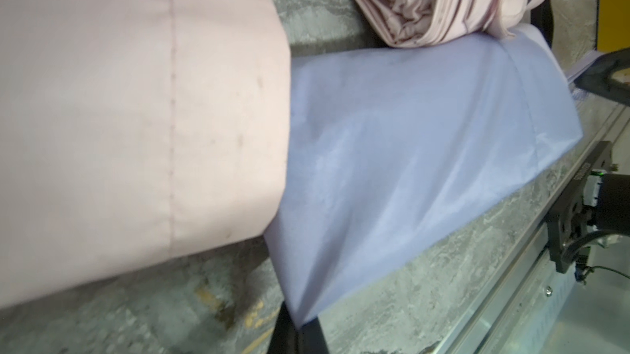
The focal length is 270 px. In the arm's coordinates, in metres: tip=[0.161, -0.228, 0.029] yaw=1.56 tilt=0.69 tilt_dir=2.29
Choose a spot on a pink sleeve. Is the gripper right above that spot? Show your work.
Pink sleeve: pixel (86, 118)
Going straight down, the gripper lands at: (275, 287)
Offset right in the image ≈ -0.056 m
Offset up in the image ≈ 0.058 m
Image right, in the arm's axes = (cos(yaw), sin(yaw)) = (cos(1.56), sin(1.56)) = (0.011, 1.000)
Image up, in the arm's axes = (-sin(yaw), cos(yaw)) = (-1.000, 0.011)
Move = offset right × image right + offset up × image up = -0.056 × (0.011, 1.000) + 0.058 × (-1.000, 0.011) = (-0.059, -0.055) m
Target = tip + move = (0.161, -0.228) + (-0.059, -0.055) = (0.102, -0.283) m
Distance to move = √((-0.059)² + (-0.055)²) = 0.081 m
Lined up (within 0.02 m)? 0.081 ≥ 0.02, so no
